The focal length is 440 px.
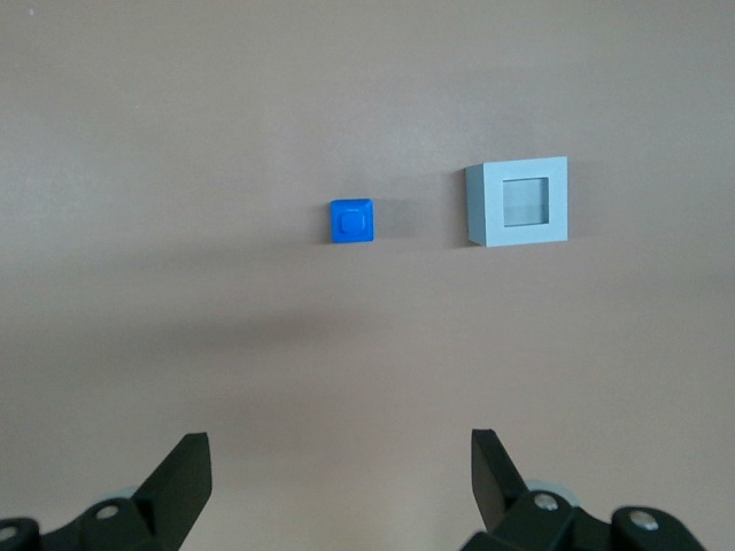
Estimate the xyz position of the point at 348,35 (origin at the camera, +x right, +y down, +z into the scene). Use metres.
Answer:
(-0.028, -0.282, 0.514)

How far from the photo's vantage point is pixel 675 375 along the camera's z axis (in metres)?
0.60

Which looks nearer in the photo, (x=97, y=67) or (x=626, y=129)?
(x=97, y=67)

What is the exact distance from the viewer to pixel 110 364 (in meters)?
0.57

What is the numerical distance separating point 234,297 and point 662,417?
0.61 metres

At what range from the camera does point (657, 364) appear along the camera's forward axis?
1.969ft

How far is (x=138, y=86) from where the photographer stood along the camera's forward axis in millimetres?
515

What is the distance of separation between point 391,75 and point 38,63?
0.41m

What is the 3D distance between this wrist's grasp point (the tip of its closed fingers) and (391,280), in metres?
0.42

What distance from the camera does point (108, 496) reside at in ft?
1.97

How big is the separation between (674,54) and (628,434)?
499mm

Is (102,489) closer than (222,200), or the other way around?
(222,200)

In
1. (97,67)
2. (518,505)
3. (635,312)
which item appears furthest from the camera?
(635,312)

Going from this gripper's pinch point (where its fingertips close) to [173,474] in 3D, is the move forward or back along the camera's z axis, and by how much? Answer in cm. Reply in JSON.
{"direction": "back", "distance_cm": 3.7}

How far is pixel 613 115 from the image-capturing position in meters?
0.54

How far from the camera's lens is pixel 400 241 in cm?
56.0

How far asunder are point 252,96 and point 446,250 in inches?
11.84

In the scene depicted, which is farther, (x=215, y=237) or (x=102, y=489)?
(x=102, y=489)

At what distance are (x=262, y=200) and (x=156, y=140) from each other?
142 mm

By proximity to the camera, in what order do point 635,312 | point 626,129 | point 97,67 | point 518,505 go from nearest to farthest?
point 518,505, point 97,67, point 626,129, point 635,312

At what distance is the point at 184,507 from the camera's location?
12.3 centimetres

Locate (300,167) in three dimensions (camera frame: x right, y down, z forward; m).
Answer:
(-0.088, -0.134, 0.540)

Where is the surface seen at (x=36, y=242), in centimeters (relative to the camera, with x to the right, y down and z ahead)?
(-41.5, -4.1, 54.1)

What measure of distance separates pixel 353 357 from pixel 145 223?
0.31 metres

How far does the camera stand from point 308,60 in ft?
1.70

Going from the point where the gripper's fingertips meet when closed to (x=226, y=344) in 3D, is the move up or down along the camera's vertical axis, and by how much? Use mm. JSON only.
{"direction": "down", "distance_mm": 36}

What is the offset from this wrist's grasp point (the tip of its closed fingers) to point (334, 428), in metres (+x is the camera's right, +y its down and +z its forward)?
(-0.042, 0.154, 0.444)
